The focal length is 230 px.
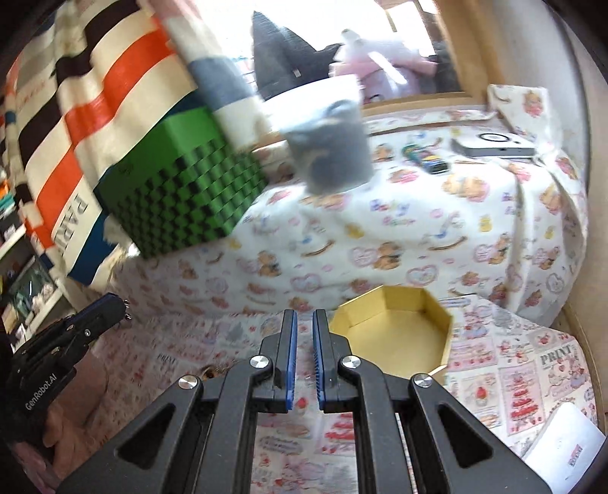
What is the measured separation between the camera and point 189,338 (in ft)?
1.063

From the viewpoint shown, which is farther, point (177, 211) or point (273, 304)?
point (273, 304)

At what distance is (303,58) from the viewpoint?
0.426m

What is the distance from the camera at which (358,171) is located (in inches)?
7.94

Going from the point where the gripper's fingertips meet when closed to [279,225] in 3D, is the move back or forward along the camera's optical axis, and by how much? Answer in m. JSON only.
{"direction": "forward", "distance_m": 0.098}

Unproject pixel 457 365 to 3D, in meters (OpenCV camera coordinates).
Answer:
(0.146, 0.104, 0.169)

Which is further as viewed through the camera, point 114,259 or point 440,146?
point 114,259

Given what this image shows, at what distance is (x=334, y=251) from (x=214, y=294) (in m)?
0.199

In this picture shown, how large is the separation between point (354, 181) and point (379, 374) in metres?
0.176

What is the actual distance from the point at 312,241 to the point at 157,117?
0.973 ft

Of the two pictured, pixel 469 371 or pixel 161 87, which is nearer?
pixel 469 371

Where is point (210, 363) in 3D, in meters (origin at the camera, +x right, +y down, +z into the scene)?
(-0.126, 0.145, 0.273)

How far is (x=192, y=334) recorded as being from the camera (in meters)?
0.327

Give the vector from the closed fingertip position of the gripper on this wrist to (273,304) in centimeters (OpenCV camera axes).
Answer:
(-4.3, 3.0, 18.1)

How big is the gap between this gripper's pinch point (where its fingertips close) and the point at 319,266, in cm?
12.5

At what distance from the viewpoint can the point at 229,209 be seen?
0.228 meters

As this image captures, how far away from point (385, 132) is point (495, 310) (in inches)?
9.85

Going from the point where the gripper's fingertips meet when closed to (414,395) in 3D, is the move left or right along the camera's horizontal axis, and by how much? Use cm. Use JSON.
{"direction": "right", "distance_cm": 3.5}

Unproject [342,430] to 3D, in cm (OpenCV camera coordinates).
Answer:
(3.4, 15.4, 16.2)

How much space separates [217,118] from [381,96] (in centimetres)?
24.7

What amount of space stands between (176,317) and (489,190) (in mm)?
504

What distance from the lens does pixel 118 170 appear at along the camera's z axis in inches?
7.35

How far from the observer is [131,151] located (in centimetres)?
17.1

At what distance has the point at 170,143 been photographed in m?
0.163

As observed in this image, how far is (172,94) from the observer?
0.760 ft

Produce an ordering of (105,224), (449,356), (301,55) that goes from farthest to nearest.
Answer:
(301,55) → (105,224) → (449,356)

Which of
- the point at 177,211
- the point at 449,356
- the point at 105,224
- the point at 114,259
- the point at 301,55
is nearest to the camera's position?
the point at 449,356
